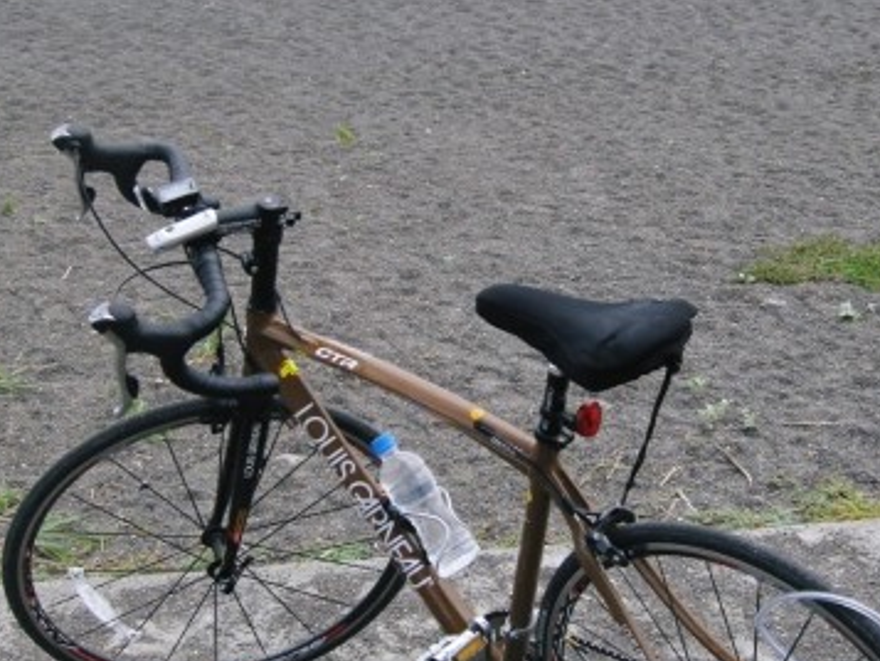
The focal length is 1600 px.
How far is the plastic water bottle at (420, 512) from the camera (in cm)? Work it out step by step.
Edge pixels: (379, 435), (466, 570)
Physical size ≈ 31.5 cm
Size in the image = √((466 − 379)² + (570 − 435)²) = 161 px
Depth = focal length × physical size ÷ size in the image = 1600 × 31.5 ÷ 161 = 313.0 cm
